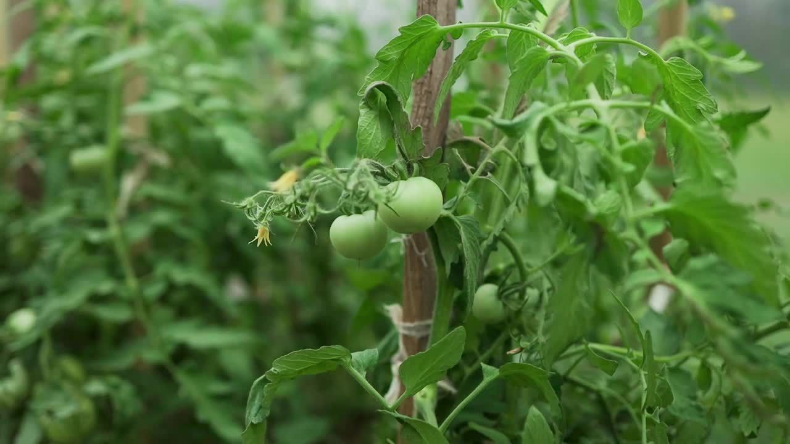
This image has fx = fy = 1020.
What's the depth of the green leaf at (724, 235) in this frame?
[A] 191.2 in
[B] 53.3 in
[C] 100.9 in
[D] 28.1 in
[D]

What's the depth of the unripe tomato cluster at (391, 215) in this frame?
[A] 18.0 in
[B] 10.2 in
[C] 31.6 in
[C]

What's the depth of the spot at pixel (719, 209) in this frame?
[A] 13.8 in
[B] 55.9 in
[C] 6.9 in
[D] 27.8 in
[D]

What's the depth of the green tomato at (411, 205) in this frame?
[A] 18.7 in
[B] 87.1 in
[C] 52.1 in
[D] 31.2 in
[D]

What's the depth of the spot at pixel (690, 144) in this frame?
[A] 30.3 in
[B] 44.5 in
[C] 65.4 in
[A]

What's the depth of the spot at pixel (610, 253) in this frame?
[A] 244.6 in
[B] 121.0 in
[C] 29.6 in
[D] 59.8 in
[C]

